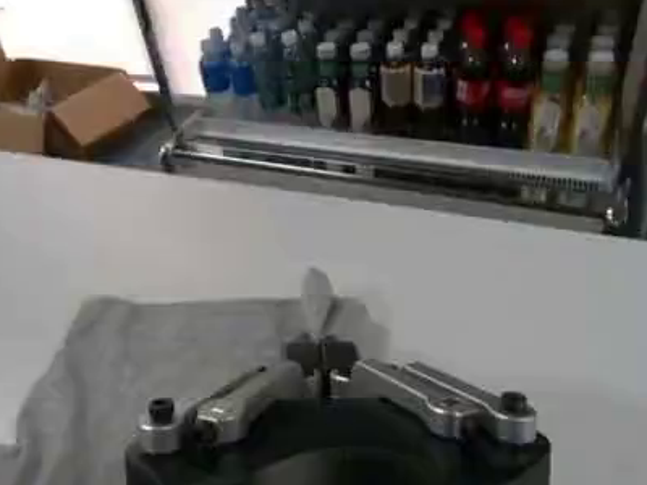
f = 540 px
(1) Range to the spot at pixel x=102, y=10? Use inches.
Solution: 81.0 in.
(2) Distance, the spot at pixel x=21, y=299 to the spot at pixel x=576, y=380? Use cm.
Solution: 25.5 cm.
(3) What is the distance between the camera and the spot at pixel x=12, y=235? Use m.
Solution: 0.312 m.
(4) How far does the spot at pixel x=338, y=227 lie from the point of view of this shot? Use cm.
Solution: 27.2 cm.
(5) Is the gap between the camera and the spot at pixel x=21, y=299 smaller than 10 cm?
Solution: Nope.
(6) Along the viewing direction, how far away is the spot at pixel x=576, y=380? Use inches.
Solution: 7.5 in.
